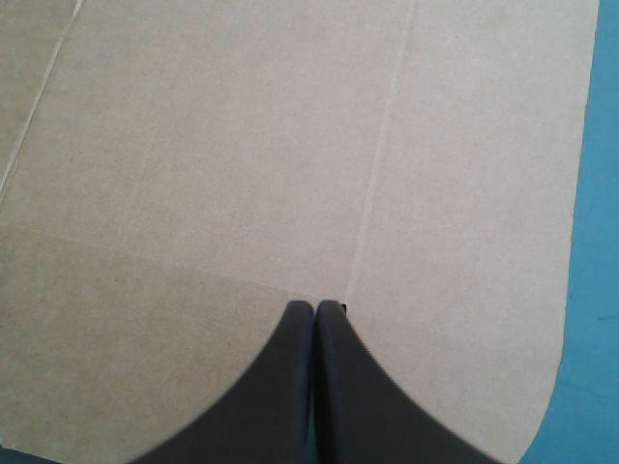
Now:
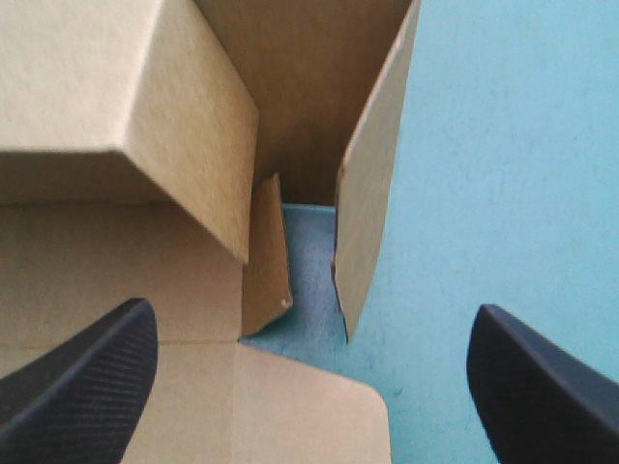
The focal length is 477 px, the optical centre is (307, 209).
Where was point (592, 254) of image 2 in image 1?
out of view
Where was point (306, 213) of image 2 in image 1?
out of view
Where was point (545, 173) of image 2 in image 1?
out of view
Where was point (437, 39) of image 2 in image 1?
out of view
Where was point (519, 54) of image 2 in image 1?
out of view
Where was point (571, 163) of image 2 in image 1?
out of view
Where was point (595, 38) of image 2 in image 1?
out of view
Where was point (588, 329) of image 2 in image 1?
out of view
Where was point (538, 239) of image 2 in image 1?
out of view
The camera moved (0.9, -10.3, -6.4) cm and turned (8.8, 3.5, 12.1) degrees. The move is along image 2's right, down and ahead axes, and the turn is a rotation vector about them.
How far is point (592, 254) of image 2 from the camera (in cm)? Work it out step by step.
Match in image 1: out of view, so can't triangulate
Estimated depth ≈ 34.2 cm
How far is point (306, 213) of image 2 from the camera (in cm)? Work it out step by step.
Match in image 1: out of view, so can't triangulate
Estimated depth ≈ 35.8 cm
